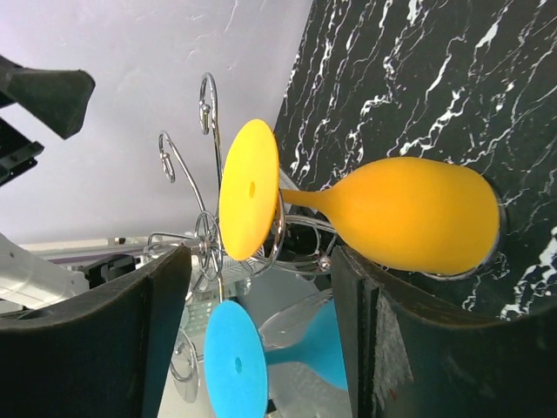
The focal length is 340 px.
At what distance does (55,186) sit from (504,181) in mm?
780

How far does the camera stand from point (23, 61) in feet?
1.800

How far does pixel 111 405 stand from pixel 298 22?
746mm

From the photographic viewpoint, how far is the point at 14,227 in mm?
713

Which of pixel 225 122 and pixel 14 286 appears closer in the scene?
pixel 14 286

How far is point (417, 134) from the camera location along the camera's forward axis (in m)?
0.471

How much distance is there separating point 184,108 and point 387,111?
41.6cm

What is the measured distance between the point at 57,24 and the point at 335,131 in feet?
1.589

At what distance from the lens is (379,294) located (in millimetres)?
89

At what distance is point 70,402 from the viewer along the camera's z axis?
6.3 cm

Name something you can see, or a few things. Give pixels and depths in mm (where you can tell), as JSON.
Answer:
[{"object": "thin stem", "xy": [305, 202], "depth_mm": 203}, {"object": "orange wine glass", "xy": [409, 213]}]

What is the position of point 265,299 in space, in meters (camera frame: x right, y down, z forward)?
(-0.033, 0.218, 0.860)

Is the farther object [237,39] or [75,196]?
[75,196]

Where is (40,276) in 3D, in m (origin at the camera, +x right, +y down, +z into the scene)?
(-0.310, 0.083, 0.439)

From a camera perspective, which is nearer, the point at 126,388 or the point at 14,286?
the point at 126,388

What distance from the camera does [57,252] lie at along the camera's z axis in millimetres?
763

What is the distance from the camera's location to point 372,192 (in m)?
0.206

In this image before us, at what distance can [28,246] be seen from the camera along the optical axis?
747mm
